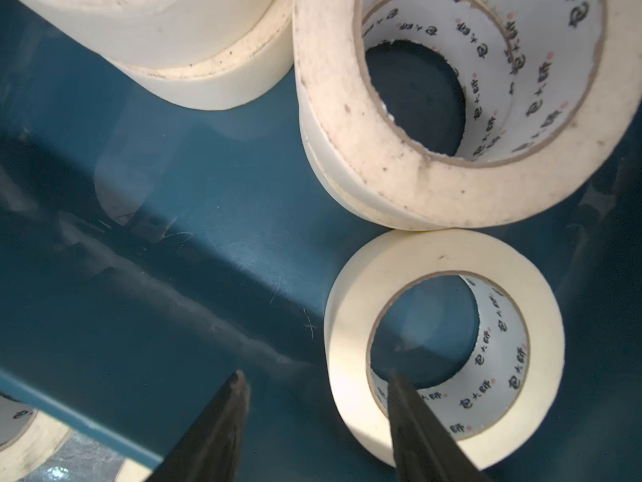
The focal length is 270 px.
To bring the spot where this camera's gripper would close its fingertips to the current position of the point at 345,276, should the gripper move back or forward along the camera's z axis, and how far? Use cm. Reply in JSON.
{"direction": "forward", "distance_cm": 4.9}

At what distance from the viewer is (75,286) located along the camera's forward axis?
0.433 feet

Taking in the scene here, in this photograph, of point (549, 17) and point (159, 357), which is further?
point (159, 357)

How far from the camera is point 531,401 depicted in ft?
0.444

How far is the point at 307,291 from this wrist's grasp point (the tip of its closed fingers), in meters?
0.072

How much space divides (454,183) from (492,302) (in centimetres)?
9.3

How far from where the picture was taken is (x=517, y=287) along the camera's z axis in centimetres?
13.0

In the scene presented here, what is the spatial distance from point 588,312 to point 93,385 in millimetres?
241

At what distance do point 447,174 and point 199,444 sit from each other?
99 millimetres

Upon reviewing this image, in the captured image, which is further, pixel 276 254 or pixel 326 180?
pixel 276 254

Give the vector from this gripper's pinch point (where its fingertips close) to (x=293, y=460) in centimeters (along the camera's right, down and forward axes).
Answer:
(-1.0, 4.4, 2.8)

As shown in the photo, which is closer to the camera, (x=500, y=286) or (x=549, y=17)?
(x=549, y=17)

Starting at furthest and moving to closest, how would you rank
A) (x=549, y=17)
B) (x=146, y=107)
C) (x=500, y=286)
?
(x=146, y=107) > (x=500, y=286) > (x=549, y=17)

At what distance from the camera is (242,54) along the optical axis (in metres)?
0.112

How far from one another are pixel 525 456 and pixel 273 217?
182mm

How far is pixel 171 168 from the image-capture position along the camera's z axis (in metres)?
0.153

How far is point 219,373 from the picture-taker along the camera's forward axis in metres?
0.141

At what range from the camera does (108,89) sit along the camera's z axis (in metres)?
0.147

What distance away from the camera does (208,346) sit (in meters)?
0.151

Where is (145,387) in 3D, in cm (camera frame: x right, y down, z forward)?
(-7.4, 5.7, 11.3)

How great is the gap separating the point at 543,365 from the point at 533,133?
10.2 cm

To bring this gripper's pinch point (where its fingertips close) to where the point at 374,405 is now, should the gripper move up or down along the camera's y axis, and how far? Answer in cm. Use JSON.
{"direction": "down", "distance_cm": 2.2}

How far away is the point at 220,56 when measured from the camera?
111 mm

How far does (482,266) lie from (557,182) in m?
0.045

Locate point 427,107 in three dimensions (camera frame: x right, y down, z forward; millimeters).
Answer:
(62, -73, 159)

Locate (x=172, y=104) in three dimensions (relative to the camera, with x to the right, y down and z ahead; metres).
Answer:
(-0.085, -0.073, 0.150)

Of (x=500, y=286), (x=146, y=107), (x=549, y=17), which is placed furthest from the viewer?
(x=146, y=107)
